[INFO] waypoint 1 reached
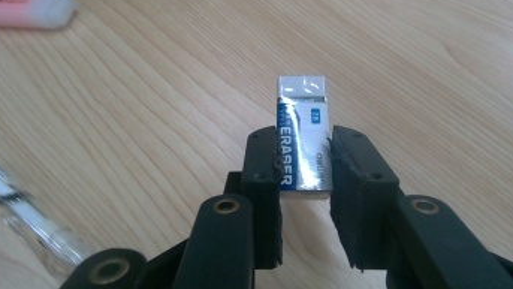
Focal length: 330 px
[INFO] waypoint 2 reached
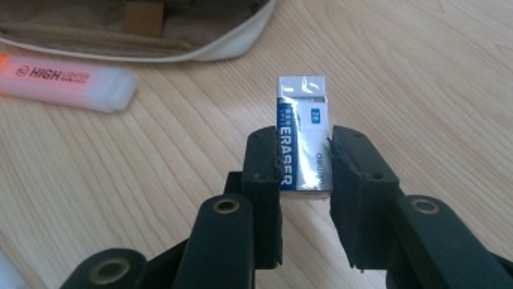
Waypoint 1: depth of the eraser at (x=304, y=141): 3.6 in
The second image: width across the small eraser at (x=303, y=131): 0.6 in
